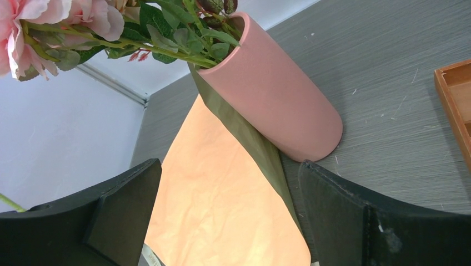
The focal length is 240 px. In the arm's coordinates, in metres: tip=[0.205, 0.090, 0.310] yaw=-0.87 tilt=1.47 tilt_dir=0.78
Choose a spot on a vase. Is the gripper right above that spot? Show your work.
Vase: at (257, 80)
Going straight down, the gripper lands at: (359, 234)
Gap right in the image ≈ -0.015 m
Gap up in the image ≈ 0.139 m
Image right, in the arm's axes = (cos(yaw), sin(yaw)) = (cos(-0.87), sin(-0.87)) = (0.645, -0.764)
Image up, in the arm's axes = (-sin(yaw), cos(yaw)) = (0.764, 0.645)
Move = gap right · image right + gap up · image up = -0.015 · (0.645, -0.764) + 0.139 · (0.764, 0.645) = (0.097, 0.101) m
Target = tip + move = (0.205, 0.090) + (0.097, 0.101) = (0.302, 0.191) m
Distance to move = √(0.097² + 0.101²) = 0.140 m
Lined up (within 0.02 m)? 0.140 ≥ 0.02, so no
